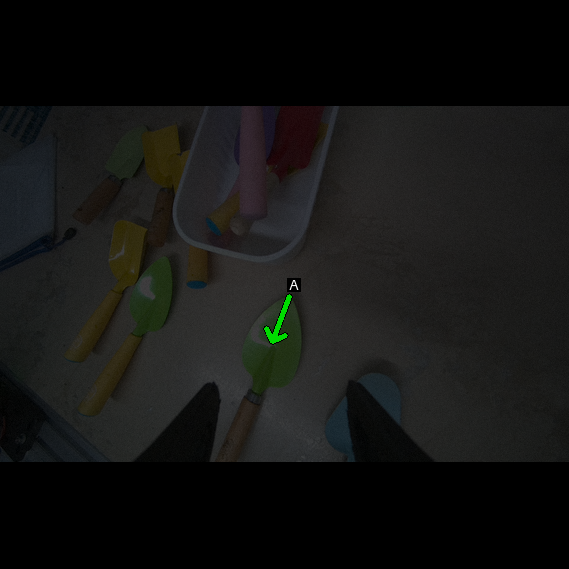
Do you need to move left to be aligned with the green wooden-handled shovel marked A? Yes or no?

yes

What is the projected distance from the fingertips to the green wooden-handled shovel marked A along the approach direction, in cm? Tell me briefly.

About 13.2 cm along the axis.

